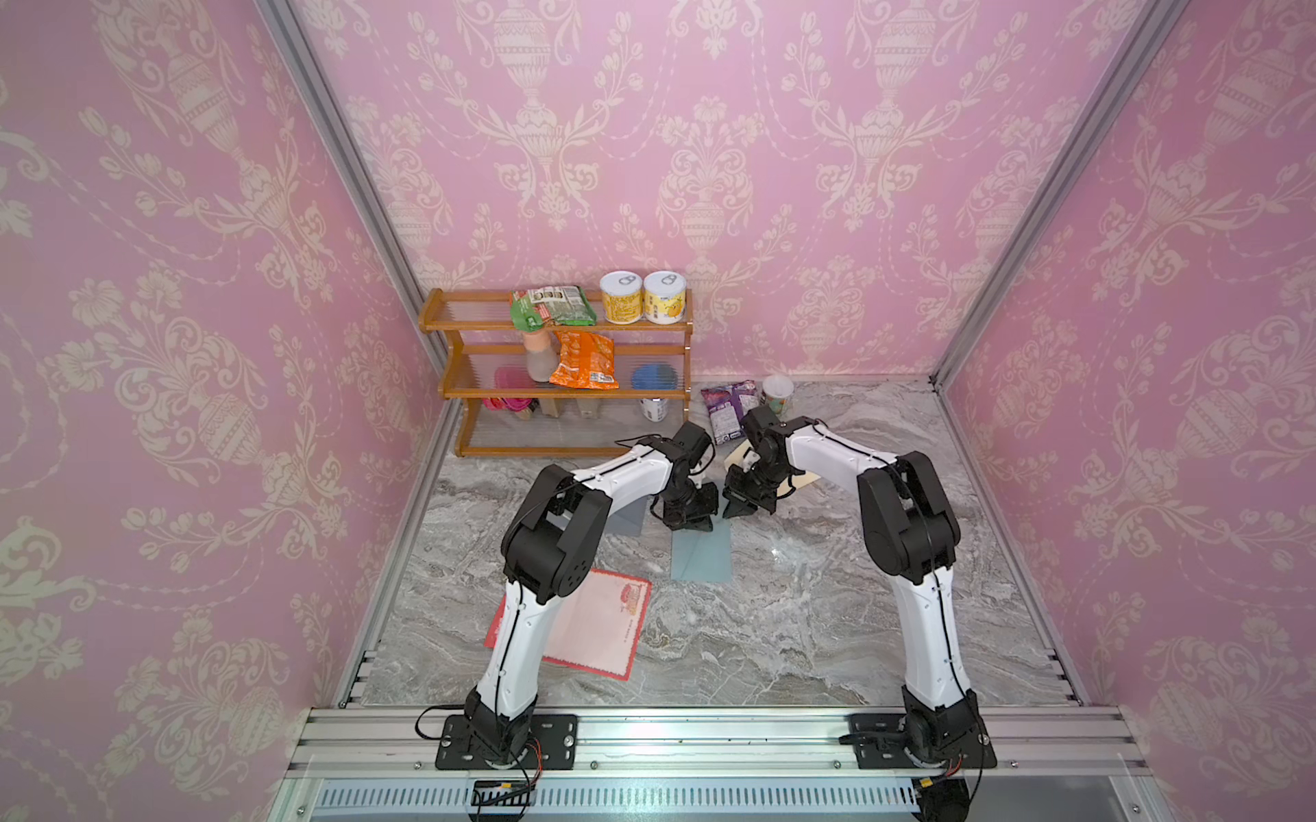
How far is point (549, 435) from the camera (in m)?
1.12
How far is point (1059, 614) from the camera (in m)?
0.89
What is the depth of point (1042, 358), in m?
0.94
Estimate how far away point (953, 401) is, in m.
1.23
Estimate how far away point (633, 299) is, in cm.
88.3
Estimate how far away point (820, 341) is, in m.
1.17
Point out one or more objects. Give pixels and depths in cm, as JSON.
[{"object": "orange snack bag", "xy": [587, 360], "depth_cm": 100.2}, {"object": "pink item on shelf", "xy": [505, 378], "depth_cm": 105.0}, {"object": "blue lid cup", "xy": [654, 375], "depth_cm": 108.5}, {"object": "green snack bag", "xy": [533, 310], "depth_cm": 88.3}, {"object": "beige bottle on shelf", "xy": [541, 346], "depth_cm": 95.5}, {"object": "green instant noodle cup", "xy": [777, 389], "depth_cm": 111.6}]
